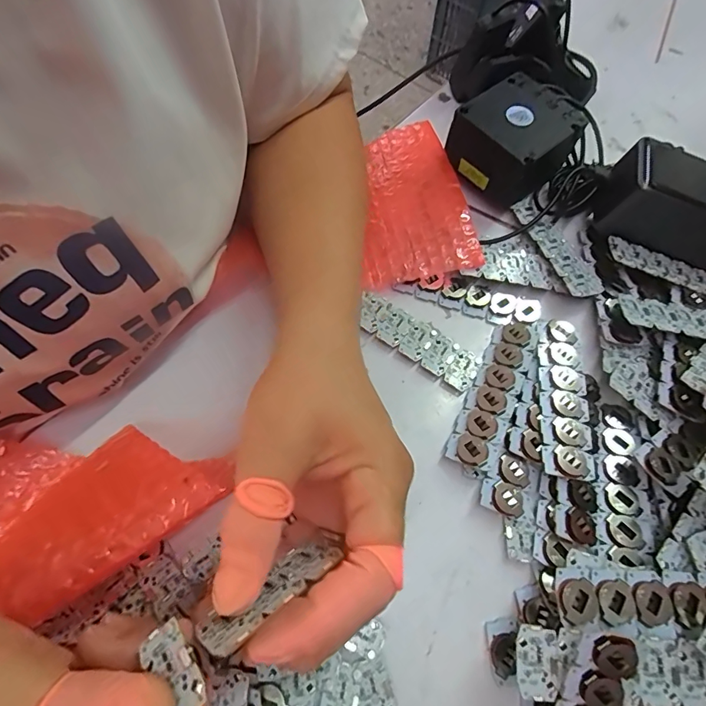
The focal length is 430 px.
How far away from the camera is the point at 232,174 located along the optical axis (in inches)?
10.16

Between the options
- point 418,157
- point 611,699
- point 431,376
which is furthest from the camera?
point 418,157

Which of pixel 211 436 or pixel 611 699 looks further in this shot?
pixel 211 436

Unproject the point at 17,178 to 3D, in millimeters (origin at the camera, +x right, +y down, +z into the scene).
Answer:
(-125, -65, 161)

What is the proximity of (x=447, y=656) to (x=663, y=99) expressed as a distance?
525 mm

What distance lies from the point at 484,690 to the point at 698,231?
12.56 inches

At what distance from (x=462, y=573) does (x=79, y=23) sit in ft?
0.986

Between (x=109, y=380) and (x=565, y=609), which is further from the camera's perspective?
(x=109, y=380)

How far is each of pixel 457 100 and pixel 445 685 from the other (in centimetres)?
44.8

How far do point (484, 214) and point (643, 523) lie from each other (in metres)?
0.244

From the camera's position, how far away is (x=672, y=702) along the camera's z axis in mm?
193

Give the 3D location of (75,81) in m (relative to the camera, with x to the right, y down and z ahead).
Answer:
(-0.100, -0.098, 0.156)

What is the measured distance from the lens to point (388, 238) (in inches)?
12.57

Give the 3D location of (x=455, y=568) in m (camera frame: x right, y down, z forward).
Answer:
(0.058, 0.122, 0.244)

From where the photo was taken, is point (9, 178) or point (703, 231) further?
point (703, 231)

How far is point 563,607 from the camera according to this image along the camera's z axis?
20.6 centimetres

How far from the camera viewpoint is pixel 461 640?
9.19 inches

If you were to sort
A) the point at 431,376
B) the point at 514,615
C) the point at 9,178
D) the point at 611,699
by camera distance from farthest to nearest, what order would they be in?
1. the point at 431,376
2. the point at 514,615
3. the point at 611,699
4. the point at 9,178

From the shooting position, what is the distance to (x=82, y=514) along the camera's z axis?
204 mm

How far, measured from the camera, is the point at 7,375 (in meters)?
0.193

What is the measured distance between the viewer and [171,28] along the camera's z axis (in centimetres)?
18.3

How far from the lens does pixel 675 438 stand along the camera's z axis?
255 millimetres

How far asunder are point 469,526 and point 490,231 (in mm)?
231
